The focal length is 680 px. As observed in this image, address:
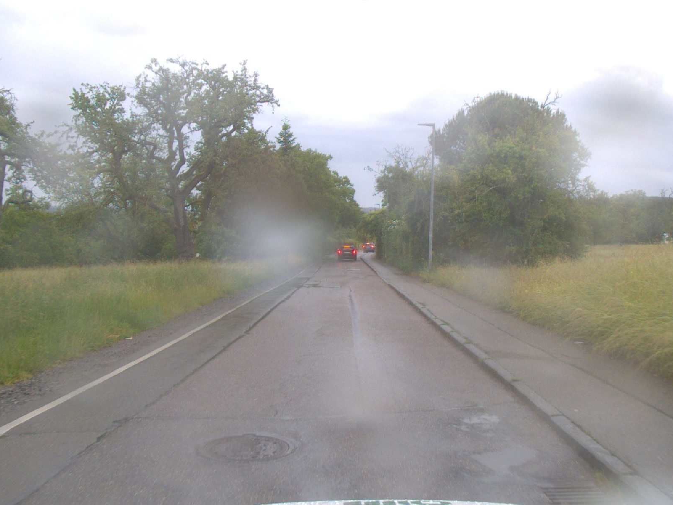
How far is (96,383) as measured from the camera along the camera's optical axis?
808 centimetres

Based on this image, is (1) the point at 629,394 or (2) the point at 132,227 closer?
(1) the point at 629,394

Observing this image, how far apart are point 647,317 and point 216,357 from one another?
5850 millimetres

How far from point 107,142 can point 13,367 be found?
80.3 feet

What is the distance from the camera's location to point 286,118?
2407 inches

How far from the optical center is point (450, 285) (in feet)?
77.7

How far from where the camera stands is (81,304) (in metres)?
13.3

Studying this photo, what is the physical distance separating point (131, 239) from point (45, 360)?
158 feet

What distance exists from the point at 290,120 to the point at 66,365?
5342cm

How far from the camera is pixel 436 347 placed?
10795mm

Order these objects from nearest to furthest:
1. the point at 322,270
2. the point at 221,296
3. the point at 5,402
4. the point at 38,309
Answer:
the point at 5,402, the point at 38,309, the point at 221,296, the point at 322,270

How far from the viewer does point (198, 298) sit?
63.5 feet

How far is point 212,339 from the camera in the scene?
12.0 metres

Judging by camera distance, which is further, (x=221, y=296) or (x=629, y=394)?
(x=221, y=296)

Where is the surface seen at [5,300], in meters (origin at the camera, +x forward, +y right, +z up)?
(12.20, -5.83, -0.80)

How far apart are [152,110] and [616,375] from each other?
101 feet

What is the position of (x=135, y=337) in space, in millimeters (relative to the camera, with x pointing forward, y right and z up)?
(12639, -3688, -1488)

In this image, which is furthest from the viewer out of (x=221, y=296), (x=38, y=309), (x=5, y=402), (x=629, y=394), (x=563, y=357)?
(x=221, y=296)

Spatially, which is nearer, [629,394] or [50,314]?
[629,394]

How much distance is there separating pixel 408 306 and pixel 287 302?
12.4 feet

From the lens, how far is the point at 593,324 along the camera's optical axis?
9423mm

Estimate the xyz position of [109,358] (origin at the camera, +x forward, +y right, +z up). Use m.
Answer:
(10.31, -3.40, -1.51)

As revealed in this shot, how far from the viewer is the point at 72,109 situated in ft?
110
